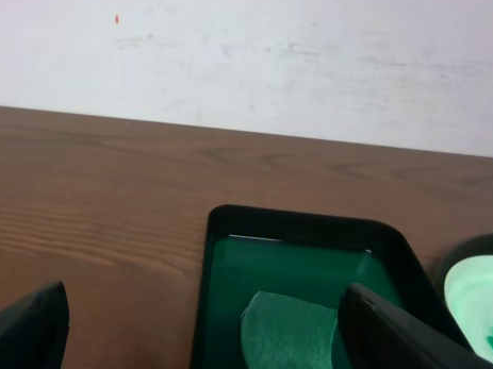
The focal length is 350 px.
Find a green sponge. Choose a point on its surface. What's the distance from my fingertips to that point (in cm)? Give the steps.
Where the fingertips would meet: pixel (201, 300), depth ≈ 9.5 cm
Green sponge: pixel (289, 325), depth ≈ 24.1 cm
Ahead = object depth - fingertip depth = 24.1 - 9.5 = 14.6 cm
Right of the fingertips ≈ 6.0 cm
Down from the fingertips ≈ 7.0 cm
Straight-line distance = √(ahead² + right² + down²) = √(14.6² + 6.0² + 7.0²) = 17.3 cm
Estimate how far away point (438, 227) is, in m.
0.41
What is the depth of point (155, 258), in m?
0.33
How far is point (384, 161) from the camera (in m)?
0.55
